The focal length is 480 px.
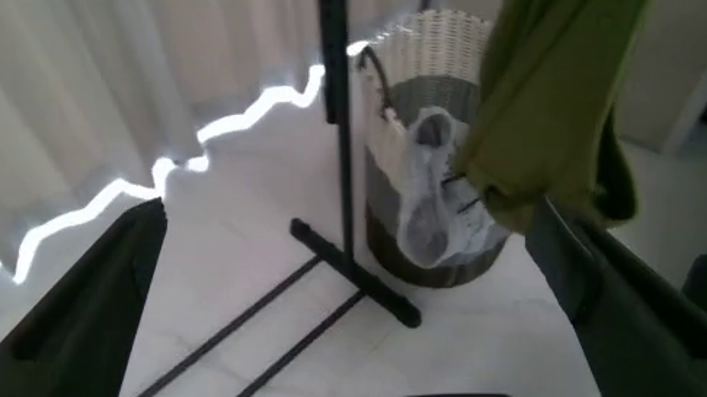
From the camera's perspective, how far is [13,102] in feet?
3.233

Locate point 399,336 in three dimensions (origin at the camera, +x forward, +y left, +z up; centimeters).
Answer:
(100.6, -9.6, -29.3)

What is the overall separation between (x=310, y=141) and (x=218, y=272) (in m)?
0.526

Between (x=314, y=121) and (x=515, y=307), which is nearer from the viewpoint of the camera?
(x=515, y=307)

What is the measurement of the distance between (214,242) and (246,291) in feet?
0.595

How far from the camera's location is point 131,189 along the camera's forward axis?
129.3cm

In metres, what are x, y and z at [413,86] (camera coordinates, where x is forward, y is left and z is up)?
(1.141, -0.138, 0.259)

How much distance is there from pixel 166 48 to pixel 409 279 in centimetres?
82.9

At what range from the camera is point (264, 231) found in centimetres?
122.4

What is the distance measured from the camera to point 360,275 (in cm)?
108.3

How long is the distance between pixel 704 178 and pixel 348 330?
1005mm

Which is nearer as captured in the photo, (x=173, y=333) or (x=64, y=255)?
(x=173, y=333)

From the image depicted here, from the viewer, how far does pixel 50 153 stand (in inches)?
43.34

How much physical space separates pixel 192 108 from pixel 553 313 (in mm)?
1076

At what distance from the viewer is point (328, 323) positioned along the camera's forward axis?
1031mm

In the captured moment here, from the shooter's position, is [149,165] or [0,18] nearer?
[0,18]

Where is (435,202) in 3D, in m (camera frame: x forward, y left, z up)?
(0.683, -0.114, -0.007)

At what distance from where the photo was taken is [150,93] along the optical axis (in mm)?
1213

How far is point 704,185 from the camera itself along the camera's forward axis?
4.198 feet

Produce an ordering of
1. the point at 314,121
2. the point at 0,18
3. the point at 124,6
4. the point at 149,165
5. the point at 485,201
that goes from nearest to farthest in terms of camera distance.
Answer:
the point at 485,201 < the point at 0,18 < the point at 124,6 < the point at 149,165 < the point at 314,121

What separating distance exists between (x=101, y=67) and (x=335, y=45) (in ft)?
2.233

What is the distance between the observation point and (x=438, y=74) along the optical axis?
1.135m

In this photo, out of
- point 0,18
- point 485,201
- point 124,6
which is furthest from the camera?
point 124,6
